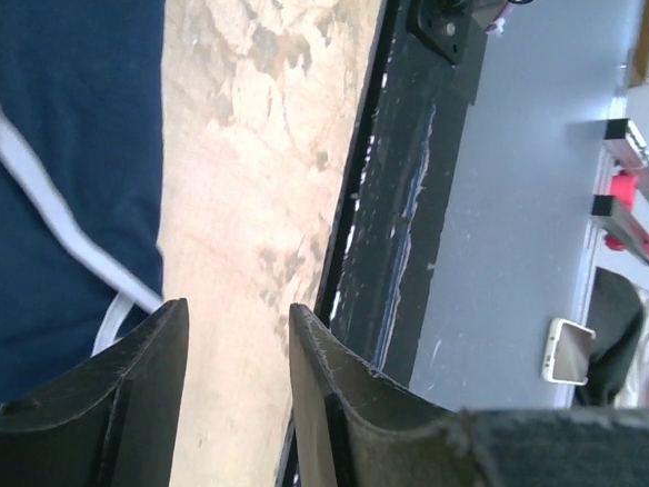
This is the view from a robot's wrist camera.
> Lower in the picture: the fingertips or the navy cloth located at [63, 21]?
The fingertips.
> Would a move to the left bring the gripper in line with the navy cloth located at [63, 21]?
Yes.
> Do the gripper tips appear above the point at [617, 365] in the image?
Yes.
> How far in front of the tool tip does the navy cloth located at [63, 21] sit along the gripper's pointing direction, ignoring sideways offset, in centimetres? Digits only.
9.1
